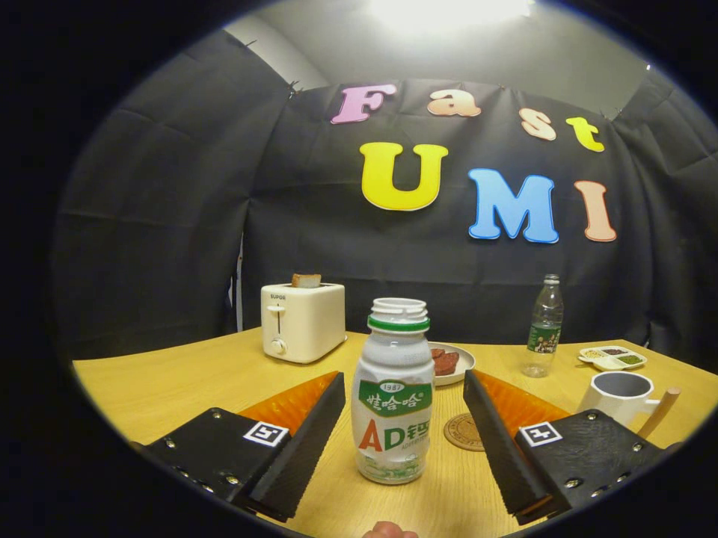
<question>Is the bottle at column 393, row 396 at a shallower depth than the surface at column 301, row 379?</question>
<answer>yes</answer>
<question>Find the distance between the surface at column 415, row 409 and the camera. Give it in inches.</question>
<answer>4.7 inches</answer>
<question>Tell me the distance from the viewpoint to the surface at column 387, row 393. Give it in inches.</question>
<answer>4.7 inches</answer>
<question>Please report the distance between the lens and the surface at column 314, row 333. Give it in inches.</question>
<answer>16.4 inches</answer>
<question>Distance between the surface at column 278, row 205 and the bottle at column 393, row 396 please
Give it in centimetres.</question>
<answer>86.7 centimetres</answer>
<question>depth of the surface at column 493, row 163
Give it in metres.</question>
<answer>0.717 metres</answer>
